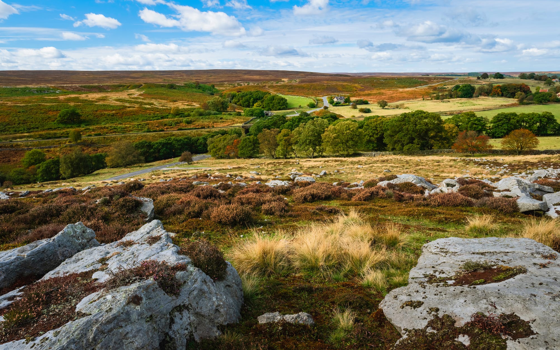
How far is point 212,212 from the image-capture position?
34.8 ft

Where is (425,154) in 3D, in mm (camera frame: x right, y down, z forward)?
(32722, -4569, 59940)

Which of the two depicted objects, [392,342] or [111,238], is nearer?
[392,342]

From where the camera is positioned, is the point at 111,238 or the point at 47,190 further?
the point at 47,190

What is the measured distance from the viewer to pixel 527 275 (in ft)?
14.7

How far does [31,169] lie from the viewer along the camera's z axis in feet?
228

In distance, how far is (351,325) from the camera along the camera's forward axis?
4.41 meters

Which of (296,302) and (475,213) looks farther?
(475,213)

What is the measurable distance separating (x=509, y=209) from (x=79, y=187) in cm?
4492

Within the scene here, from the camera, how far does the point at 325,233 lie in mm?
8673

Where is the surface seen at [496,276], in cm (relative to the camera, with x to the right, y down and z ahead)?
(376, 177, 464)

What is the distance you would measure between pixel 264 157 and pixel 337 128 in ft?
76.9

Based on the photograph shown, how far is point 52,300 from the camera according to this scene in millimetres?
3796

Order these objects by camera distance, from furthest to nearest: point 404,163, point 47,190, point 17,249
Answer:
point 404,163
point 47,190
point 17,249

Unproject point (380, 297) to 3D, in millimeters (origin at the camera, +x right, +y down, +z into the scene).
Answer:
(2019, 2472, 5389)

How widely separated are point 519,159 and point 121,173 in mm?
71991

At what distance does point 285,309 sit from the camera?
5.05 metres

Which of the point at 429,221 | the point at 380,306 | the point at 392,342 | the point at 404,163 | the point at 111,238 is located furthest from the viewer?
the point at 404,163

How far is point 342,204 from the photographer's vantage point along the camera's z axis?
1413 centimetres

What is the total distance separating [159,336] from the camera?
3.61 m

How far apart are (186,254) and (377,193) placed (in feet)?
42.5

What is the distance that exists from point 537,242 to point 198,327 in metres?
7.53

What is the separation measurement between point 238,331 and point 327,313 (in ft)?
5.51
